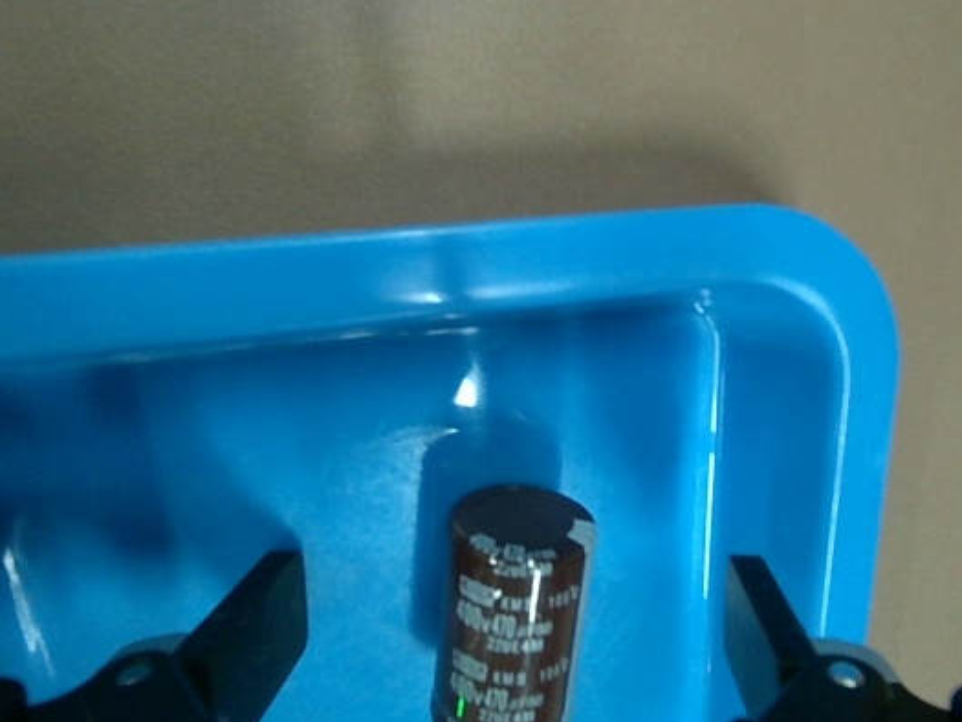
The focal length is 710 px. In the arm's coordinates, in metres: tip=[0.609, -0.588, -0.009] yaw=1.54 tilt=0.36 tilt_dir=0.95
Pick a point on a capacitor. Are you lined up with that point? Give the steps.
Capacitor: pixel (524, 539)
Where the gripper would land: (516, 597)
Offset right in the image ≈ -0.003 m
Offset up in the image ≈ 0.030 m
Image right, in the arm's axes = (cos(yaw), sin(yaw)) = (cos(1.54), sin(1.54)) = (0.031, 1.000)
Image up, in the arm's axes = (-sin(yaw), cos(yaw)) = (-1.000, 0.031)
Move = offset right × image right + offset up × image up = -0.003 × (0.031, 1.000) + 0.030 × (-1.000, 0.031) = (-0.030, -0.002) m
New position = tip + move = (0.609, -0.588) + (-0.030, -0.002) = (0.579, -0.590) m
Length of the move = √((-0.030)² + (-0.002)²) = 0.030 m
Lined up (within 0.02 m)? 0.030 ≥ 0.02, so no
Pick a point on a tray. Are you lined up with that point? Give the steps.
Tray: pixel (191, 411)
Where the gripper would land: (516, 597)
Offset right in the image ≈ -0.060 m
Offset up in the image ≈ 0.055 m
Image right, in the arm's axes = (cos(yaw), sin(yaw)) = (cos(1.54), sin(1.54)) = (0.031, 1.000)
Image up, in the arm's axes = (-sin(yaw), cos(yaw)) = (-1.000, 0.031)
Move = offset right × image right + offset up × image up = -0.060 × (0.031, 1.000) + 0.055 × (-1.000, 0.031) = (-0.057, -0.058) m
New position = tip + move = (0.609, -0.588) + (-0.057, -0.058) = (0.552, -0.646) m
Length of the move = √((-0.057)² + (-0.058)²) = 0.081 m
Lined up (within 0.02 m)? 0.081 ≥ 0.02, so no
